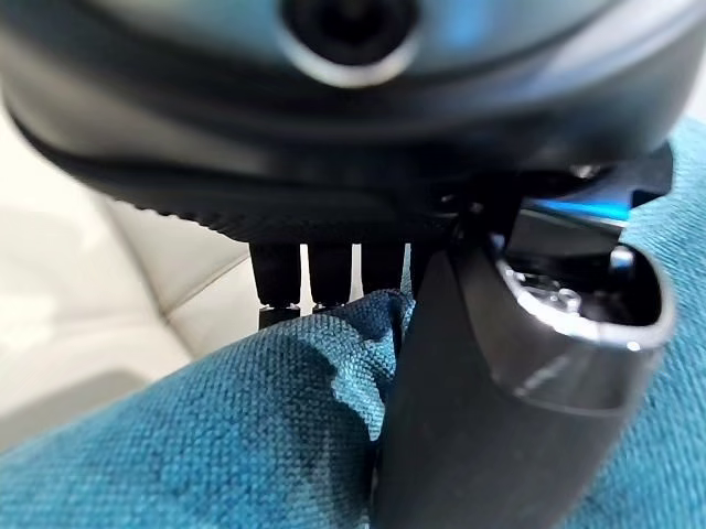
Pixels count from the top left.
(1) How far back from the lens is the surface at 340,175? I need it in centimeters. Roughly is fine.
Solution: 6 cm
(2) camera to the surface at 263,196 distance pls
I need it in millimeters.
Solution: 66 mm
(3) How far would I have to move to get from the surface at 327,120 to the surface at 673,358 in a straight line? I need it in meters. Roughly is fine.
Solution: 0.08 m
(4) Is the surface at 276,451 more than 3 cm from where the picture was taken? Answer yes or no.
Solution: yes
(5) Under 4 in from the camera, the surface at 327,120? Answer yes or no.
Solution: yes
